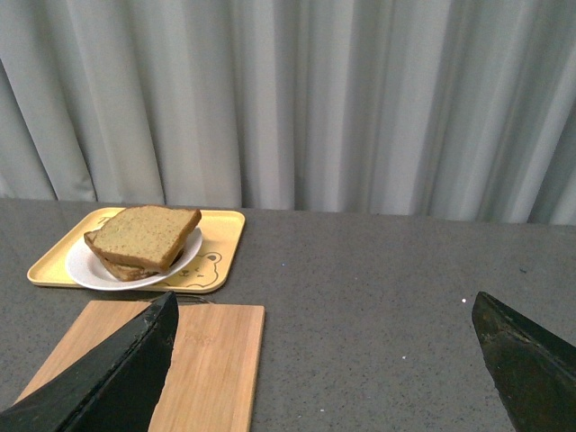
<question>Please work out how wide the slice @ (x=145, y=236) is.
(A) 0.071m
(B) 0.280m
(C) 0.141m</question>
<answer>(C) 0.141m</answer>
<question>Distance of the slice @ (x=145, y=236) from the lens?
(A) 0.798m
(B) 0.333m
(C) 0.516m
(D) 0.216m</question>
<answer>(C) 0.516m</answer>
